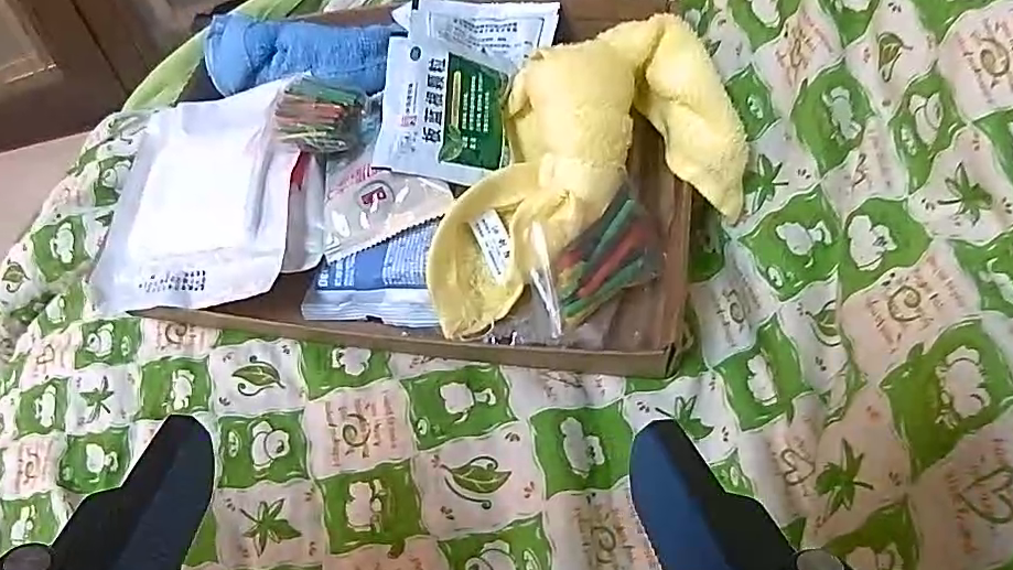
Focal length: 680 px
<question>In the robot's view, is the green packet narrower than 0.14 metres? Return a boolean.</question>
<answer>true</answer>
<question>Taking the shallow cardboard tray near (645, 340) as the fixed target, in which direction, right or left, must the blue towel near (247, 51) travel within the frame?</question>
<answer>right</answer>
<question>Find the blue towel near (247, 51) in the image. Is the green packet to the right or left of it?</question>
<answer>right</answer>
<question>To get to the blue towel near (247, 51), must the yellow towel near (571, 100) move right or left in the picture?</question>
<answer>left</answer>
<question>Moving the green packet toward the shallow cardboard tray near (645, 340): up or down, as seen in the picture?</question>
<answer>down</answer>
